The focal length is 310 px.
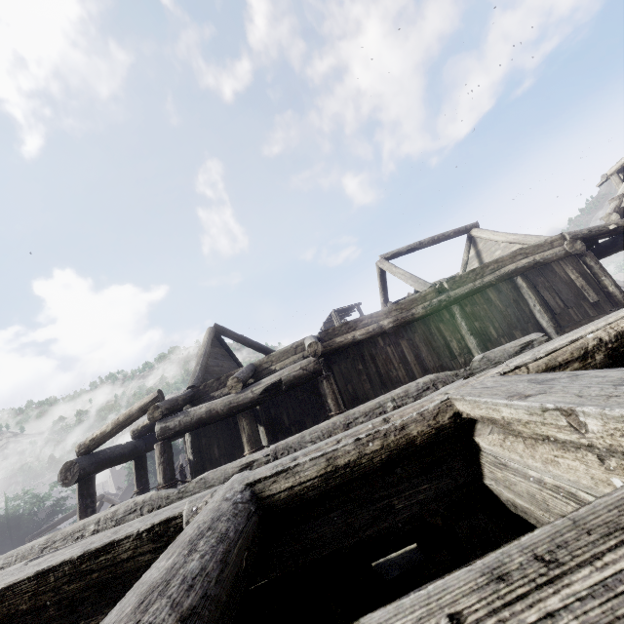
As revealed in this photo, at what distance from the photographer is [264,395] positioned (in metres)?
7.96

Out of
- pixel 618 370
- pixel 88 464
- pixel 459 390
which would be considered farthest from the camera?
pixel 88 464

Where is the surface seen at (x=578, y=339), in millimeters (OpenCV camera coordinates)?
(2143, 223, 2508)

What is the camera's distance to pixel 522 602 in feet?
1.74

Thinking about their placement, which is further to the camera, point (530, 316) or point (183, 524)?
point (530, 316)

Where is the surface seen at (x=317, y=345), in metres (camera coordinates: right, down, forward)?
(0.14, 0.87, 8.08)

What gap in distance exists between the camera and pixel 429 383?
454 centimetres

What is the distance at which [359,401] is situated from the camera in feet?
32.3

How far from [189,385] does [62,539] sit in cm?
675

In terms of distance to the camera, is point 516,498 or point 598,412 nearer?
point 598,412

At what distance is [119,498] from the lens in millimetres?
45000

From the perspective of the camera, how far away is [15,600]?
2203mm

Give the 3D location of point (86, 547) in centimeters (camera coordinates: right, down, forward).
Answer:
(-169, 176, 233)

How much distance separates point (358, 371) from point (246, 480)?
7.95 metres

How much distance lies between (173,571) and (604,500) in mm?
1424

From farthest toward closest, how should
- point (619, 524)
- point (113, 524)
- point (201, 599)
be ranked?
point (113, 524) → point (201, 599) → point (619, 524)

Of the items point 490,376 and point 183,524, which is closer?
point 183,524

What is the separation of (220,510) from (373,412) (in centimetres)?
297

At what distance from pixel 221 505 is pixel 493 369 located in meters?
2.27

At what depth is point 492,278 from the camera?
10406 mm

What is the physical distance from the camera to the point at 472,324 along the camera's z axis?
400 inches

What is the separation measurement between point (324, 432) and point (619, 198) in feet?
56.4

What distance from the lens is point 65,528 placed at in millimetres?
4387
